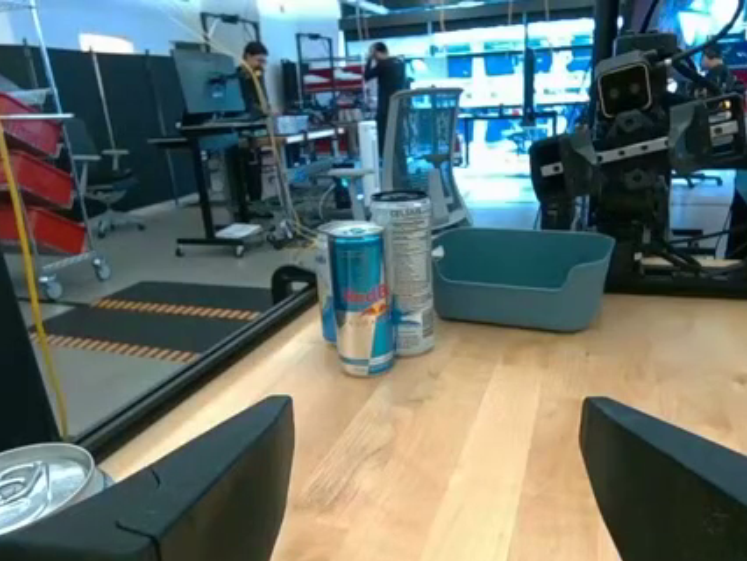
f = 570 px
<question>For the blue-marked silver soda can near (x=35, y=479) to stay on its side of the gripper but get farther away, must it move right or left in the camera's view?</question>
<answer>left</answer>
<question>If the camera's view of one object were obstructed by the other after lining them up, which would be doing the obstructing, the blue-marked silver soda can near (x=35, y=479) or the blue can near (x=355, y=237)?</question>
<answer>the blue-marked silver soda can</answer>
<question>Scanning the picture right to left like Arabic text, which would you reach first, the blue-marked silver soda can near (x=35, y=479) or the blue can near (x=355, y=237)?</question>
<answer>the blue can</answer>
